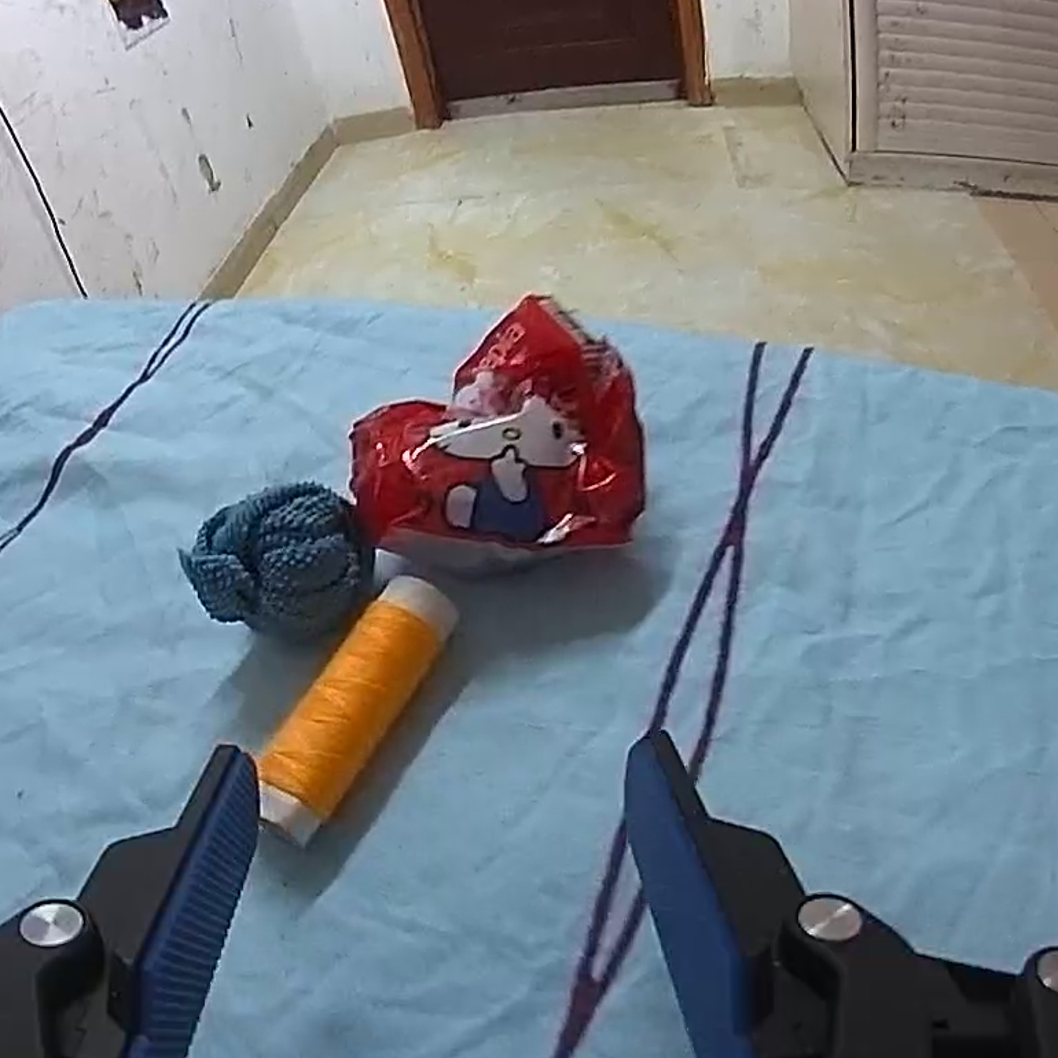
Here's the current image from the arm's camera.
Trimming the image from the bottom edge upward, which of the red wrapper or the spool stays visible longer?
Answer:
the red wrapper
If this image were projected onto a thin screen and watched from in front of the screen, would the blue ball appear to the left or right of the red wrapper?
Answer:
left
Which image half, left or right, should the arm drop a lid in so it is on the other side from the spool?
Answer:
right
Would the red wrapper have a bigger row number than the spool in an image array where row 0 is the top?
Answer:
no
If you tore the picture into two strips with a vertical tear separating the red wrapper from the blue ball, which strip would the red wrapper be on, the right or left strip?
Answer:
right
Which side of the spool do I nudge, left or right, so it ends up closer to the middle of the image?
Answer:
left
